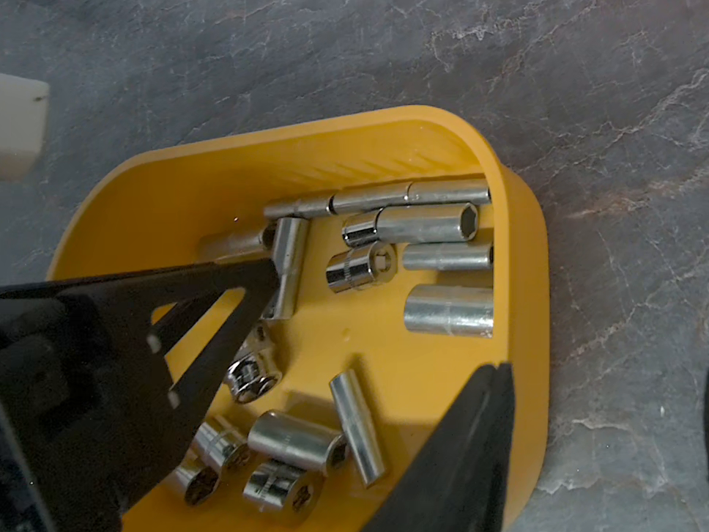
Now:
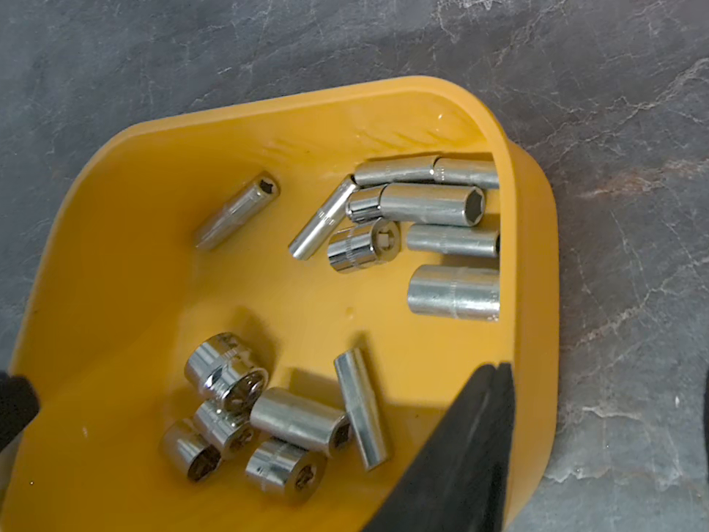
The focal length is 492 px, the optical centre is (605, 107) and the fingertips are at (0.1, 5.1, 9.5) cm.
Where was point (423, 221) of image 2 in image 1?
[418, 241]
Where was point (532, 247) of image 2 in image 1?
[524, 264]
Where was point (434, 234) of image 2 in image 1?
[430, 252]
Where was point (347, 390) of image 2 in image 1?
[343, 409]
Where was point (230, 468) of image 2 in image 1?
[227, 490]
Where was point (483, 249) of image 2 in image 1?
[478, 262]
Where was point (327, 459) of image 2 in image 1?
[324, 479]
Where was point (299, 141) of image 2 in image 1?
[298, 168]
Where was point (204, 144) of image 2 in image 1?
[203, 172]
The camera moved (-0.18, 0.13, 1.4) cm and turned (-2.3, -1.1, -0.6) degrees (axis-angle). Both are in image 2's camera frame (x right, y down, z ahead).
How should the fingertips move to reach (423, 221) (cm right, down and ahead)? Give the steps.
Same point in image 1: (418, 241)
Lens distortion: small
Without the rotation = (418, 241) rotated by (2.3, 1.1, 0.6) degrees = (429, 217)
Shift in x = 429 − 423 = 6 px, too small to triangulate
Depth by eye ≈ 23.0 cm
Right of the camera ≈ -8.5 cm
Down from the camera ≈ 5.0 cm
Offset = (right, down, depth) − fingertips = (-8.5, 5.0, 23.0) − (0.1, 5.1, 9.5) = (-8.6, -0.1, 13.5) cm
Between the fingers? no
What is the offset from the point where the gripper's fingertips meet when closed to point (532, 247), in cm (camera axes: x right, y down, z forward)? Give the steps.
Same point in image 1: (524, 264)
Lens distortion: small
Without the rotation = (524, 264) rotated by (2.3, 1.1, 0.6) degrees = (533, 241)
Shift in y = 241 − 247 = -6 px, too small to triangulate
Depth by eye ≈ 17.0 cm
Right of the camera ≈ -2.5 cm
Down from the camera ≈ 4.5 cm
Offset = (right, down, depth) − fingertips = (-2.5, 4.5, 17.0) − (0.1, 5.1, 9.5) = (-2.6, -0.6, 7.5) cm
Between the fingers? no
